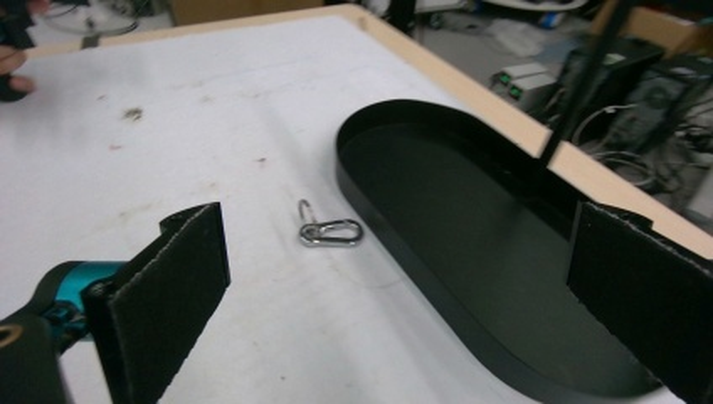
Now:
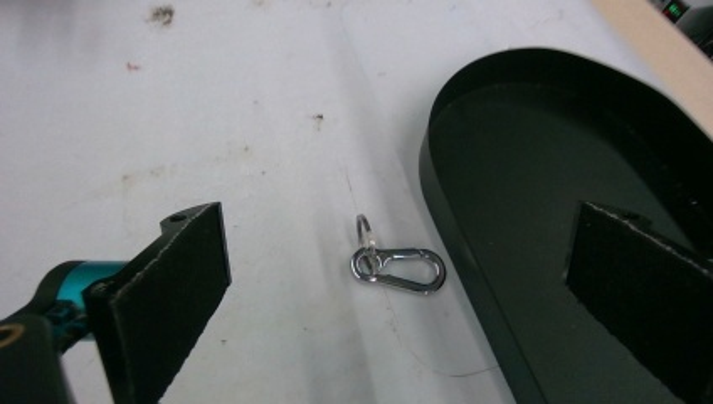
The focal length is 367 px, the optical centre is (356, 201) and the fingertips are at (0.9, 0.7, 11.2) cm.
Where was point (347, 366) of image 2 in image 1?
[307, 295]
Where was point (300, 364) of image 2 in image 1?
[274, 301]
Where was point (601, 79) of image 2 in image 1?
[439, 114]
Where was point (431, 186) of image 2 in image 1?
[346, 185]
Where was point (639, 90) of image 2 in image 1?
[463, 117]
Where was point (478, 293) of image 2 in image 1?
[389, 239]
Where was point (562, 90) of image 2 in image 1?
[419, 124]
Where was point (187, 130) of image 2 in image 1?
[165, 179]
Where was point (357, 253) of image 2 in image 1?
[302, 228]
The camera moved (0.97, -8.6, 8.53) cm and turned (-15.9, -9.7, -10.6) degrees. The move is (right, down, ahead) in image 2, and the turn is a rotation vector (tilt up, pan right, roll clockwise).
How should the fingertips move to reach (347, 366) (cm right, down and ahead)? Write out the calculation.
Same point in image 1: (307, 295)
Lens distortion: small
Corrected for the turn = (307, 295) rotated by (15.9, 9.7, 10.6) degrees = (363, 187)
Disparity in y = 187 − 366 = -179 px
Pixels from centre = 187 − 201 = -14 px
Depth = (focal length × move down − pixels from centre × move ahead) / disparity = (367 × (-8.6) − (-14) × 8.53) / (-179) = (-3156.2 − (-119.42)) / (-179) = -3036.78 / (-179) = 17.0 cm
Right of the camera = (x − centre x) × depth / focal length = (347 − 356) × 17.0 / 367 = -0.4 cm
Down from the camera = (y − centre y) × depth / focal length = (366 − 201) × 17.0 / 367 = 7.6 cm
From the fingertips = (right, down, depth) − fingertips = (-0.4, 7.6, 17.0) − (0.9, 0.7, 11.2) = (-1.3, 6.9, 5.8) cm
Is that point where the fingertips would close? no
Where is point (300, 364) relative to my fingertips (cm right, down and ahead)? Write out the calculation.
Same point in image 1: (274, 301)
Lens distortion: small
Corrected for the turn = (274, 301) rotated by (15.9, 9.7, 10.6) degrees = (332, 186)
Disparity in y = 186 − 364 = -178 px
Pixels from centre = 186 − 201 = -15 px
Depth = (focal length × move down − pixels from centre × move ahead) / disparity = (367 × (-8.6) − (-15) × 8.53) / (-178) = (-3156.2 − (-127.95)) / (-178) = -3028.25 / (-178) = 17.0 cm
Right of the camera = (x − centre x) × depth / focal length = (300 − 356) × 17.0 / 367 = -2.6 cm
Down from the camera = (y − centre y) × depth / focal length = (364 − 201) × 17.0 / 367 = 7.6 cm
From the fingertips = (right, down, depth) − fingertips = (-2.6, 7.6, 17.0) − (0.9, 0.7, 11.2) = (-3.5, 6.9, 5.8) cm
Is that point where the fingertips would close? no
